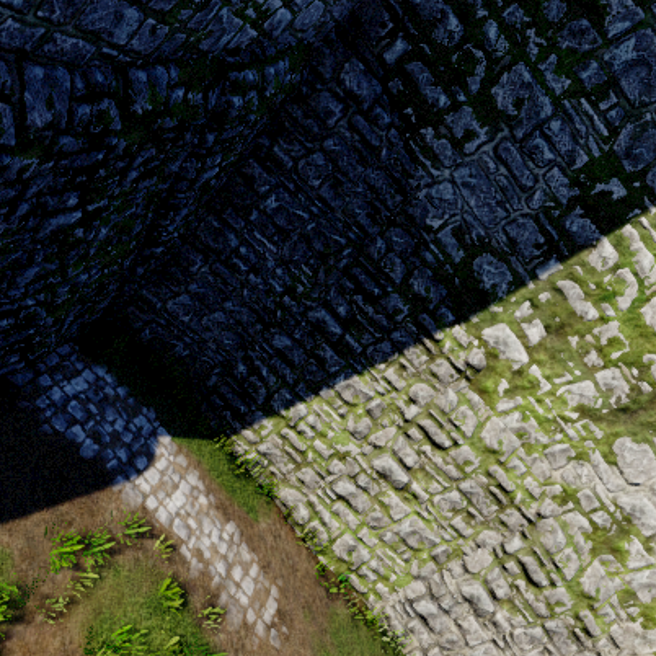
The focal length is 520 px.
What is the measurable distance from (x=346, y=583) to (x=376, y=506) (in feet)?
6.18

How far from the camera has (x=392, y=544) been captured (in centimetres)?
1238

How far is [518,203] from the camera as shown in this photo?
34.5 feet

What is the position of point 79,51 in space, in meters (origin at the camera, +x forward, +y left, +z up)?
(4.25, 2.13, 2.35)

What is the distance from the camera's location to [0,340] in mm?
6479

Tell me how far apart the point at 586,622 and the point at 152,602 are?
1038 centimetres

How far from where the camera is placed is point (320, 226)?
35.0 ft

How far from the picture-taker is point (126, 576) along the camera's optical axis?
7.42 meters

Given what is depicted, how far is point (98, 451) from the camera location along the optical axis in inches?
326

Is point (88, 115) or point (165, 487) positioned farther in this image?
point (165, 487)

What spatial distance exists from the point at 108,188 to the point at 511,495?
34.7ft

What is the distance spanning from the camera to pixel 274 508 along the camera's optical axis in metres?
11.7

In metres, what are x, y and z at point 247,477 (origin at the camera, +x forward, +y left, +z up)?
(11.48, 1.85, -3.36)

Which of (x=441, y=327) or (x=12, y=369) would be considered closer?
(x=12, y=369)

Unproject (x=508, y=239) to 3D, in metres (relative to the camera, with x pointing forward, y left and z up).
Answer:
(10.74, -3.39, 1.70)

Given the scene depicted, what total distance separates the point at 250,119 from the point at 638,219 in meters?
7.24

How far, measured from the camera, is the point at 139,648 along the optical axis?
704cm

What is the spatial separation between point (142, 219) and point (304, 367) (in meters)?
4.95

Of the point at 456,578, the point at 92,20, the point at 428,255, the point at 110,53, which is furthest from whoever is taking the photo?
the point at 456,578

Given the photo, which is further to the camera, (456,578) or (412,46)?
(456,578)

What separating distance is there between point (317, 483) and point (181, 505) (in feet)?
12.1

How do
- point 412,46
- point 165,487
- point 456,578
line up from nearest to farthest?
1. point 165,487
2. point 412,46
3. point 456,578

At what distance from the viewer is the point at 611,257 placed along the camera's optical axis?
10653 millimetres
